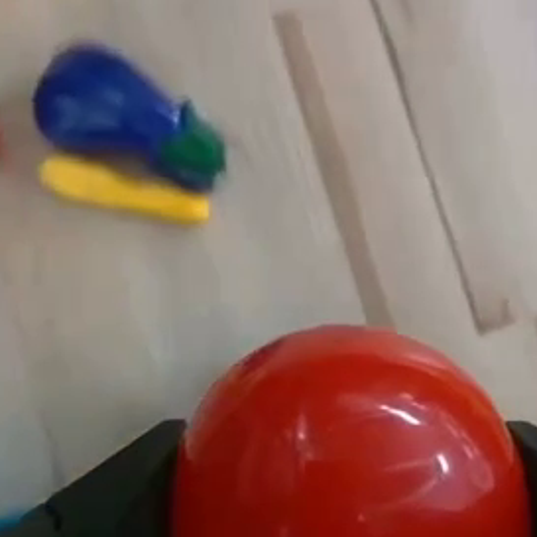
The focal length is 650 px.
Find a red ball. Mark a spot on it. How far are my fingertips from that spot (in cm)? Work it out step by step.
Where the fingertips would meet: pixel (359, 449), depth ≈ 10.9 cm
Red ball: pixel (353, 510), depth ≈ 7.9 cm
Forward = object depth − fingertip depth = 7.9 − 10.9 = -3.0 cm
Right of the fingertips ≈ -0.4 cm
Down from the fingertips ≈ 0.2 cm
Straight-line distance = √(forward² + right² + down²) = √((-3.0)² + (-0.4)² + 0.2²) = 3.0 cm
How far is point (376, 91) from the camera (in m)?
0.270
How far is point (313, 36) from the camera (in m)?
0.269
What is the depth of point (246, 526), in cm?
8.1
